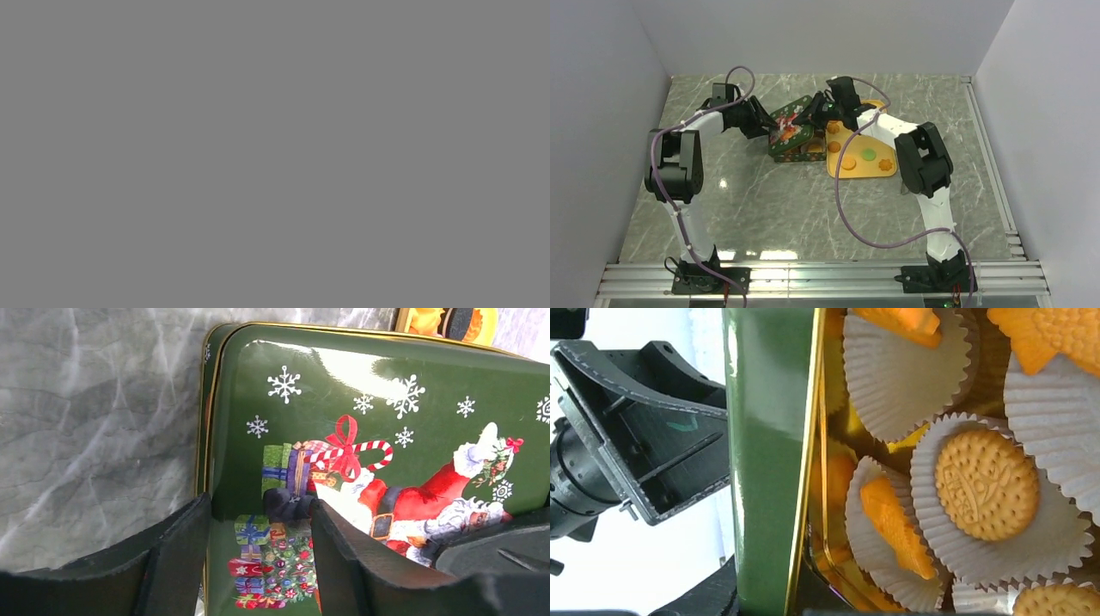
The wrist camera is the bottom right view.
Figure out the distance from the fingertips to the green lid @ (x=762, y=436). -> Looks like 3.3 in.
